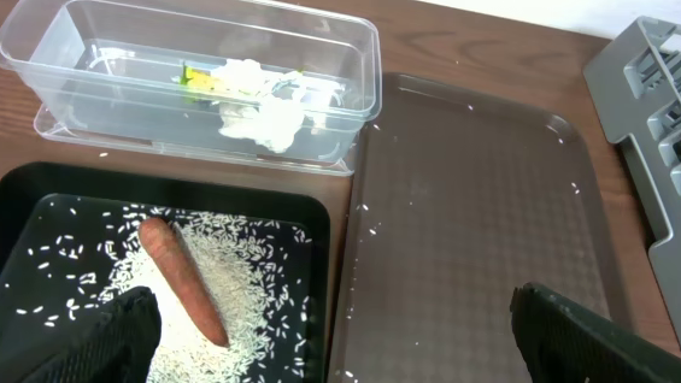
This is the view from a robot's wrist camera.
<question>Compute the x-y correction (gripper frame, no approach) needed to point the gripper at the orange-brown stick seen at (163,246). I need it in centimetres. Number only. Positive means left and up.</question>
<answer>+13.8, -12.6</answer>
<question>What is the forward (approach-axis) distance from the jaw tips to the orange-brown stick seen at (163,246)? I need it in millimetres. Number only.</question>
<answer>186</answer>
